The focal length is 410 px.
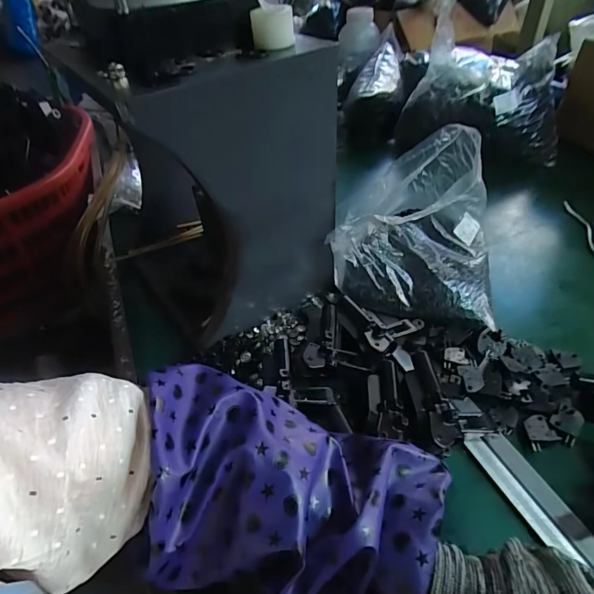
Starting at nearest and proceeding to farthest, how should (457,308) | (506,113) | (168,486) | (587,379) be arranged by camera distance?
(168,486) < (587,379) < (457,308) < (506,113)

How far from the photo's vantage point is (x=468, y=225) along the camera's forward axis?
1.695 feet

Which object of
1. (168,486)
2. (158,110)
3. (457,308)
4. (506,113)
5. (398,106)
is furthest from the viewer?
(398,106)

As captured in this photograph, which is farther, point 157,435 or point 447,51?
point 447,51

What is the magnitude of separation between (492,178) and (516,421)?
591mm

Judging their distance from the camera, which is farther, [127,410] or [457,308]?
[457,308]

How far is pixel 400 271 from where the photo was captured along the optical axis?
1.607ft

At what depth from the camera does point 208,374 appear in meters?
0.283

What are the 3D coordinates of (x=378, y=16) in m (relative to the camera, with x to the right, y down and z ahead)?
(0.220, -0.763, 1.120)

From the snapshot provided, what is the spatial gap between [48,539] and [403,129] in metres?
0.875

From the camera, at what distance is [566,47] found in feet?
2.937

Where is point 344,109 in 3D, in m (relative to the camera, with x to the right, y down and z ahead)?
(0.112, -0.442, 0.971)

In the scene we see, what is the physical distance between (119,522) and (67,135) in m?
0.941

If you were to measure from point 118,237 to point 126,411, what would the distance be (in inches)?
23.30

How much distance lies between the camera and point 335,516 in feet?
0.840

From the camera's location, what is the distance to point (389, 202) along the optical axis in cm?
48.0

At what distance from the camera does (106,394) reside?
0.775 feet

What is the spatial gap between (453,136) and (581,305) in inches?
11.28

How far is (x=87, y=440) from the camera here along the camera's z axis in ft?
0.704

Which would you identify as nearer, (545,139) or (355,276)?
(355,276)

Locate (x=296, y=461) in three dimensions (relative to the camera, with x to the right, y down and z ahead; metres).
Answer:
(-0.001, 0.095, 0.239)

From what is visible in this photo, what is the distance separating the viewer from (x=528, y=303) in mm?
543

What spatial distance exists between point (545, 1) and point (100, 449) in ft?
3.679
